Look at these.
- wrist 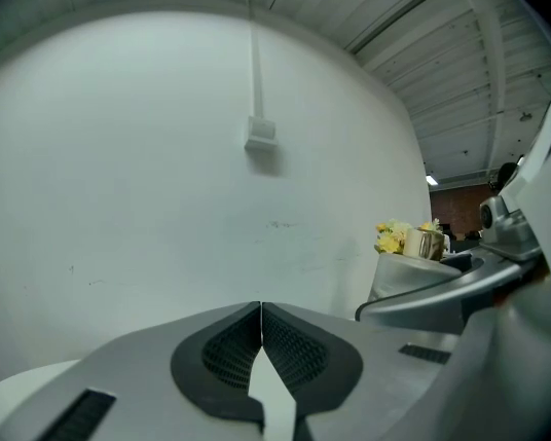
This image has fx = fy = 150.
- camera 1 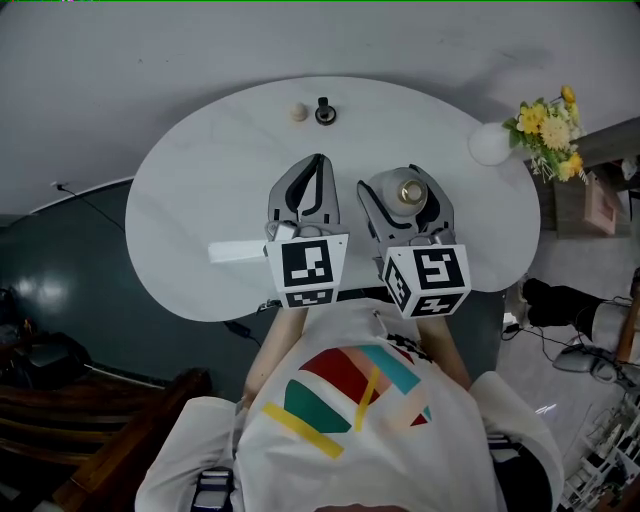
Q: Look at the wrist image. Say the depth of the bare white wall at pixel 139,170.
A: Depth: 28.4 centimetres.
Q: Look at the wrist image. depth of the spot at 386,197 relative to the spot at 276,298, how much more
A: Looks like 32.7 centimetres.
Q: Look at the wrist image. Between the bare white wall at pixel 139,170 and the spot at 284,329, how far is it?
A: approx 43.0 centimetres
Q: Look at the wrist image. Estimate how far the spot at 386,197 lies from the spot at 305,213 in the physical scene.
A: My estimate is 57.4 centimetres.
